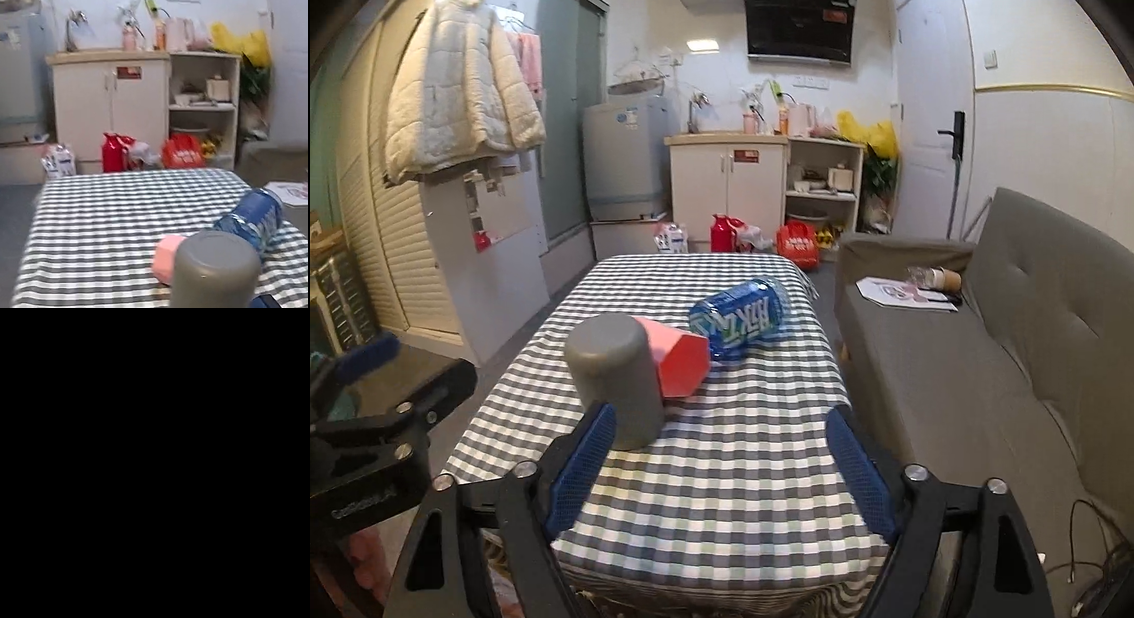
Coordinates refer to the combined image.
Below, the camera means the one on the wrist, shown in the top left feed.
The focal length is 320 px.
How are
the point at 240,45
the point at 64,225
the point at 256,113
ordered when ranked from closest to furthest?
the point at 64,225 → the point at 240,45 → the point at 256,113

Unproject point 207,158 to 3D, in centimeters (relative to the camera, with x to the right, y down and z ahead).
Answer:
(36.7, 2.3, 215.8)

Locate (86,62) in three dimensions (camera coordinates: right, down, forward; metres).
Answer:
(-0.402, -0.575, 1.899)

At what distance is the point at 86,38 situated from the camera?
87.02 inches

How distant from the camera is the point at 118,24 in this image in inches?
87.40

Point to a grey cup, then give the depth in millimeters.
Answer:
[210,298], 205 millimeters

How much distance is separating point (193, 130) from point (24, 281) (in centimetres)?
189.4

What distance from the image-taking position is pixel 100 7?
7.121 feet

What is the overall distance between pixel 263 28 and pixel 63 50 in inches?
60.30

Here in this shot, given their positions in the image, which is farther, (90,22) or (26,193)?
(90,22)

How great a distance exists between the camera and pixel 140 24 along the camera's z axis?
224.2 centimetres

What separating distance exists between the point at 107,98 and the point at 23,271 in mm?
1708

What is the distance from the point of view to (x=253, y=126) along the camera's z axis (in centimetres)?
238.2

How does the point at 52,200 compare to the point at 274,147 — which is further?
the point at 274,147

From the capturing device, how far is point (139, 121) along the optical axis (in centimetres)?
203.5

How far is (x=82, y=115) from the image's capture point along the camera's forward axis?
1986 millimetres

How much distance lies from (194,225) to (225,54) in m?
1.805

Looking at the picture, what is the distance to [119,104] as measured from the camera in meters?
1.993
